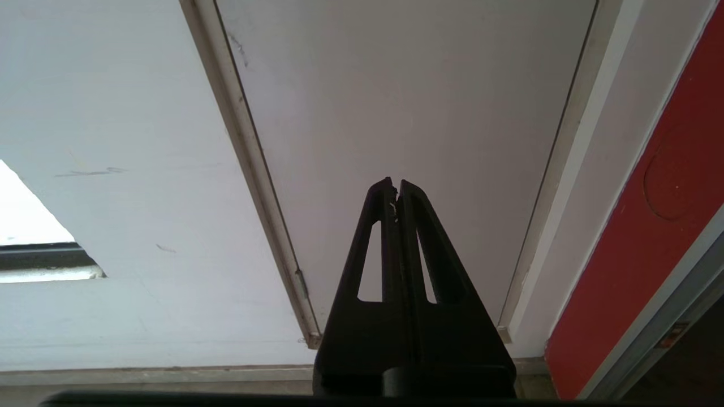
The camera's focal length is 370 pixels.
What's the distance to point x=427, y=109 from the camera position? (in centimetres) 58.2
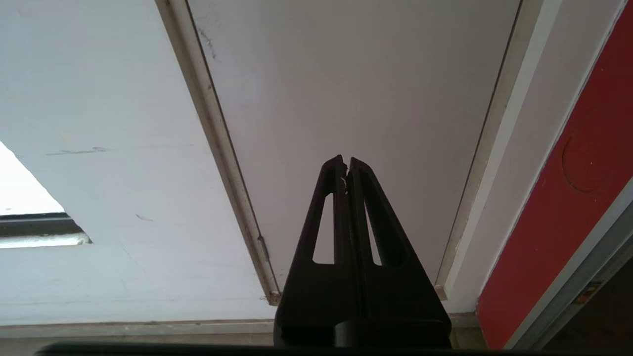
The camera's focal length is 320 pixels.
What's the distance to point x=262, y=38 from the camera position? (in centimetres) 51.7
